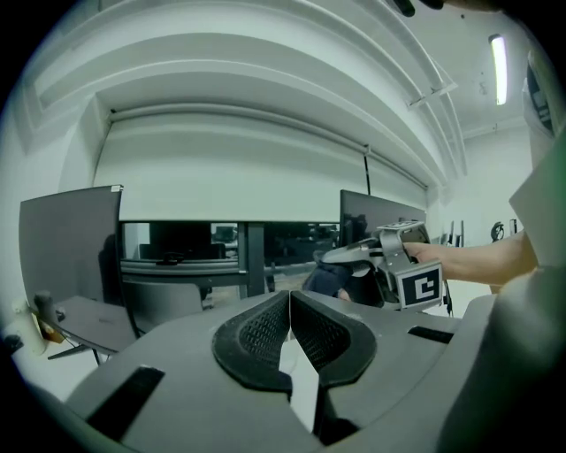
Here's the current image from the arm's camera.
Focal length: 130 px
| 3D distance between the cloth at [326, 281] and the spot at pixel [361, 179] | 96.4 cm |
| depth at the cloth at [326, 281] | 20.8 cm |
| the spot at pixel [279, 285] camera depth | 70.7 cm |
